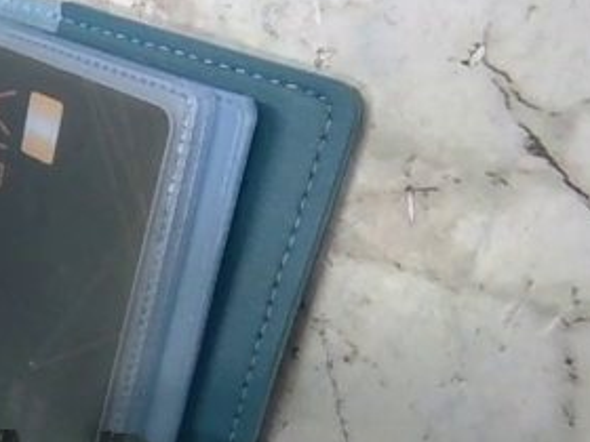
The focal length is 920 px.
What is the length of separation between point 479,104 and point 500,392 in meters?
0.04

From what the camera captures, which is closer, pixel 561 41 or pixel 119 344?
pixel 561 41

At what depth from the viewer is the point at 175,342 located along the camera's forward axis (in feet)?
0.48

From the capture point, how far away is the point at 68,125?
0.501ft

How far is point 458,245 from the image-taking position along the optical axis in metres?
0.14

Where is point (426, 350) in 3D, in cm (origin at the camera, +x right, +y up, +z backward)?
(1.9, -1.9, -13.9)

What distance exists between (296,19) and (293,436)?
0.215 feet

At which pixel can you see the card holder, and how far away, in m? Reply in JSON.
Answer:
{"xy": [289, 224], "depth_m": 0.142}

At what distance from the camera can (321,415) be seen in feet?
0.49

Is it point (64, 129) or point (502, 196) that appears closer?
point (502, 196)

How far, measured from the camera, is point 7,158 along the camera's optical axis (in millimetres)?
161

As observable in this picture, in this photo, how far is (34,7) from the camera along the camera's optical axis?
0.544 ft

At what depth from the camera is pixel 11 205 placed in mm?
162

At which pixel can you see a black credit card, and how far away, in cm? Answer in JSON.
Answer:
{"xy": [36, 308], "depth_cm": 16.1}

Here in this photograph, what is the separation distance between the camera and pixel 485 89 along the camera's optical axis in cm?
13.2

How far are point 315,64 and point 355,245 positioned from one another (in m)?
0.03

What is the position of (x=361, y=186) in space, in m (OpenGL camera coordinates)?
(0.009, 0.005, -0.142)

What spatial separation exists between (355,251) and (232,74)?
3.3 cm
